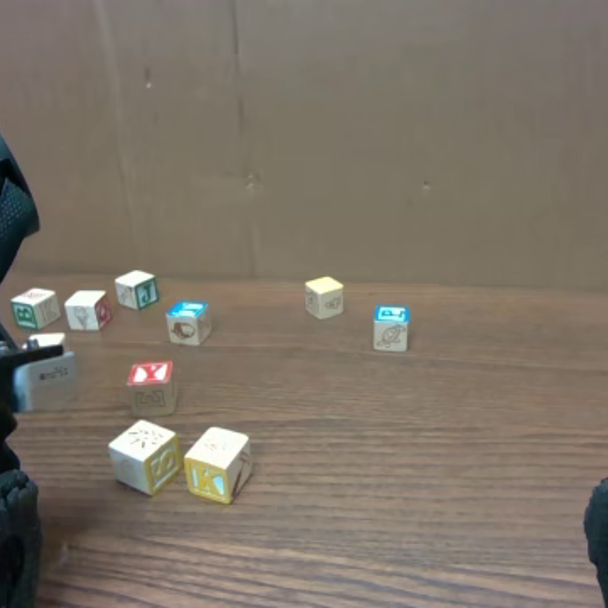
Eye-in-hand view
Query: Is it false that the cream cube @ (146,448) sits right of the photo's centre?
Result: yes
Query: If a conveyor moved the yellowish cube @ (220,456) sideways until it reached the gripper, would it carry the yellowish cube @ (220,456) right or left in the camera image?
Result: right
